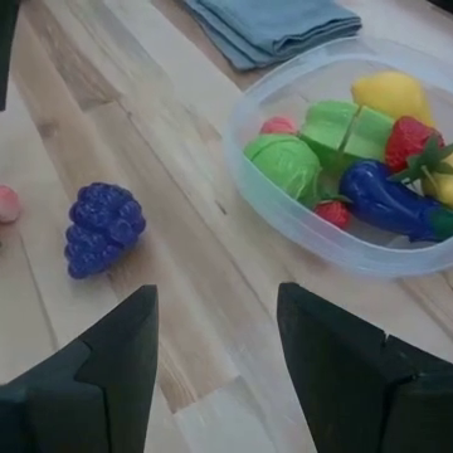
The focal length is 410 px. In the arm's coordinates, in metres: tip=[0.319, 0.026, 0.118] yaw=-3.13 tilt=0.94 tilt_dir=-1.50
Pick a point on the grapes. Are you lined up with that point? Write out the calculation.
Grapes: pixel (103, 228)
Spot straight below the gripper: (221, 400)
Error right in the image ≈ -0.066 m
Error up in the image ≈ 0.093 m
Image right, in the arm's axes = (cos(yaw), sin(yaw)) = (cos(-3.13), sin(-3.13)) = (-1.000, -0.012)
Image up, in the arm's axes = (-sin(yaw), cos(yaw)) = (0.012, -1.000)
Move = error right × image right + error up × image up = -0.066 × (-1.000, -0.012) + 0.093 × (0.012, -1.000) = (0.067, -0.092) m
New position = tip + move = (0.319, 0.026) + (0.067, -0.092) = (0.386, -0.066) m
Length of the move = √(0.067² + (-0.092)²) = 0.114 m
Lined up (within 0.02 m)? 0.114 ≥ 0.02, so no
